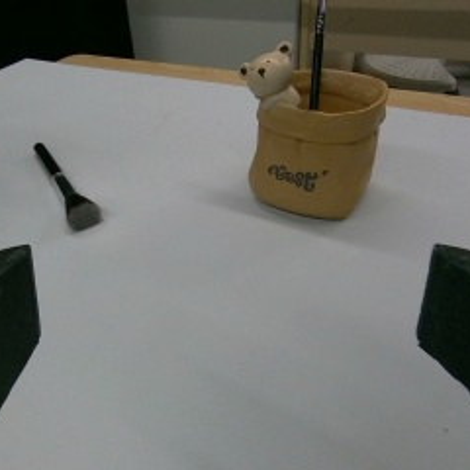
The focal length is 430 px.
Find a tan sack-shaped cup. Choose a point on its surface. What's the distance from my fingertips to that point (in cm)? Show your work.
Where the fingertips would meet: pixel (222, 259), depth ≈ 11.2 cm
Tan sack-shaped cup: pixel (318, 159), depth ≈ 25.6 cm
Forward = object depth - fingertip depth = 25.6 - 11.2 = 14.4 cm
Right of the fingertips ≈ 6.9 cm
Down from the fingertips ≈ -5.2 cm
Straight-line distance = sqrt(forward^2 + right^2 + down^2) = sqrt(14.4^2 + 6.9^2 + (-5.2)^2) = 16.8 cm
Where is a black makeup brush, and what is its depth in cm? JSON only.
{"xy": [67, 187], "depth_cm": 33.4}
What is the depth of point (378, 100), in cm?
24.2
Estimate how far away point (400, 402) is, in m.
0.184
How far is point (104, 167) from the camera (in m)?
0.377
